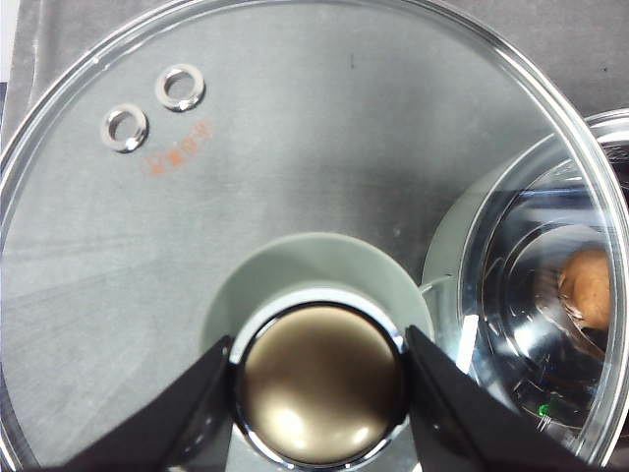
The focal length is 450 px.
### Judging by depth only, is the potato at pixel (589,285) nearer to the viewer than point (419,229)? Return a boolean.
True

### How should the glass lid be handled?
Keep a firm grip on the knob and set it down gently so the glass doesn't chip or crack.

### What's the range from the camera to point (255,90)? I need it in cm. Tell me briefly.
Maybe 44.7 cm.

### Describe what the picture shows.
A black gripper is holding the knob of a big clear lid over a grey surface, with pale green items beneath it and a brownish-orange lump in a shiny container on the right.

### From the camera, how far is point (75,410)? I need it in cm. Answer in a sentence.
Point (75,410) sits about 41.2 cm away.

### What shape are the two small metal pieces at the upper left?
They're small round rings with a hole in the middle.

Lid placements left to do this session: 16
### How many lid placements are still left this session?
16 placements

